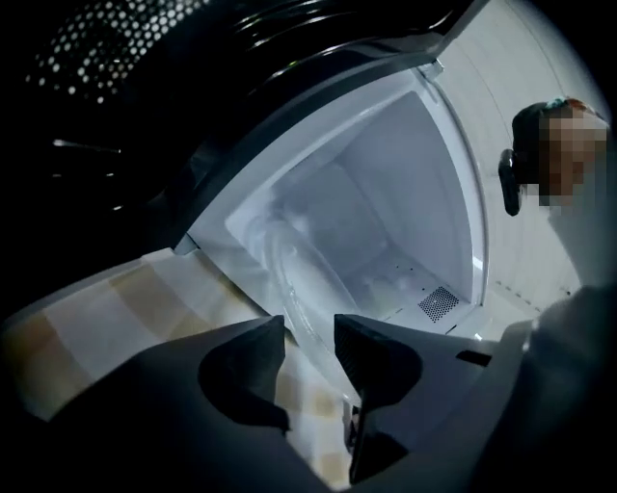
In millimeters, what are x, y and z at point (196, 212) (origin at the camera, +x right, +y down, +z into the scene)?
(-64, -20, 71)

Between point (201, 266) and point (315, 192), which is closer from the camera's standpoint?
point (201, 266)

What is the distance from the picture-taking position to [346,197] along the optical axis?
1.068ft

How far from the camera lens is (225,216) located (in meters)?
0.088

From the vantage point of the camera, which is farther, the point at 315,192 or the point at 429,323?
the point at 315,192

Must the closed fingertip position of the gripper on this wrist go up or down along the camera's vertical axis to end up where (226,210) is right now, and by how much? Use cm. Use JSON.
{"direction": "up", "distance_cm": 7.7}

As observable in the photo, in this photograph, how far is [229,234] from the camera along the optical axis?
3.70 inches

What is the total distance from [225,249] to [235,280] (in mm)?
27

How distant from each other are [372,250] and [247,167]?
1.229ft

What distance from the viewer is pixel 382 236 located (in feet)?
1.186

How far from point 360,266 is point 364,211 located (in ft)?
0.499

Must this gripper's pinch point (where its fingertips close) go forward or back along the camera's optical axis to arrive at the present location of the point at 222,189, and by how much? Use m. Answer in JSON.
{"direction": "back", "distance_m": 0.039}

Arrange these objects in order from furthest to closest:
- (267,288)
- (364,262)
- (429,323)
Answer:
(364,262) > (429,323) > (267,288)

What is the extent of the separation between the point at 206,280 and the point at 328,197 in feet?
0.970

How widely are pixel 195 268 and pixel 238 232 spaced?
46 mm

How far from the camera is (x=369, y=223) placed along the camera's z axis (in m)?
0.350

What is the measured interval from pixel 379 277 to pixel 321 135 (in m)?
0.325

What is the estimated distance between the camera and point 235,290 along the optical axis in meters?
0.125

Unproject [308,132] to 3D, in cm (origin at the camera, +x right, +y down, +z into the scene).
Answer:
(0.0, -6.4, 6.9)

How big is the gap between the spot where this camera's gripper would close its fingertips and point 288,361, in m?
0.070

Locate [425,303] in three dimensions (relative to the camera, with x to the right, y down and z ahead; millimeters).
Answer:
(202, 99, 199)

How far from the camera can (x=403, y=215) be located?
24.5cm

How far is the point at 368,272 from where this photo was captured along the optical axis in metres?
0.357

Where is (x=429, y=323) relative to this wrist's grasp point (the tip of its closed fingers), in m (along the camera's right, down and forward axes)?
(0.184, 0.068, 0.063)

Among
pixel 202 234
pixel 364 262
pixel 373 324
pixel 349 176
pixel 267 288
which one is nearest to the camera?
pixel 373 324

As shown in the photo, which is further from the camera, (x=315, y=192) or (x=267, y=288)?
(x=315, y=192)

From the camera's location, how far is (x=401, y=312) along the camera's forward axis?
0.723 feet
